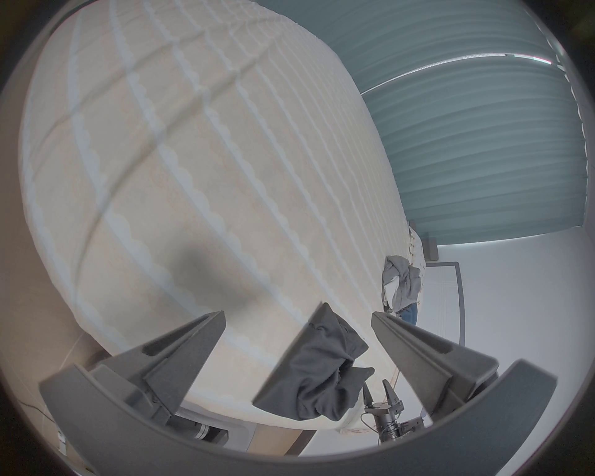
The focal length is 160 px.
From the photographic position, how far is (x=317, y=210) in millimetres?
290

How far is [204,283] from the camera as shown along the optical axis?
144 mm

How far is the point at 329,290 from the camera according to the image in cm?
29.6

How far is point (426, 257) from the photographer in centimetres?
135.9

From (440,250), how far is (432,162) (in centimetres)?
95.8

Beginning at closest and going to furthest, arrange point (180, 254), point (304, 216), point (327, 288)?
point (180, 254) → point (304, 216) → point (327, 288)

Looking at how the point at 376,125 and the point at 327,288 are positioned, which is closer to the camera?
the point at 327,288

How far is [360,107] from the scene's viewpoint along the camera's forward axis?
2.387ft

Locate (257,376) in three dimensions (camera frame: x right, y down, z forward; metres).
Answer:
(-0.051, 0.181, 0.167)

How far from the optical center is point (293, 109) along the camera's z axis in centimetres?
27.1

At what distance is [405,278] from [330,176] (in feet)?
1.680

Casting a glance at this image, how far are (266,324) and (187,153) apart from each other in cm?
22.1

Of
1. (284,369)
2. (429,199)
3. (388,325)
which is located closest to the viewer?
(388,325)

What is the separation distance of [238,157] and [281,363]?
286mm

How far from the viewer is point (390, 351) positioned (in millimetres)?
68

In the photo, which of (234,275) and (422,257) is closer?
(234,275)

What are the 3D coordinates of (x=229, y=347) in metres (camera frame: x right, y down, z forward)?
(-0.075, 0.123, 0.151)

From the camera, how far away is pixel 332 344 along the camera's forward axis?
23.4cm

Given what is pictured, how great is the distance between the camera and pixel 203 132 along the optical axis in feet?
0.491

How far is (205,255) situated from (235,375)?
0.479 feet

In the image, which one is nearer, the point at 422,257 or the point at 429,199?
the point at 422,257

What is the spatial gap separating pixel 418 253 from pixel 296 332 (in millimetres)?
1292

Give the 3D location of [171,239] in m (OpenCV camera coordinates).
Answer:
(-0.115, 0.001, 0.125)
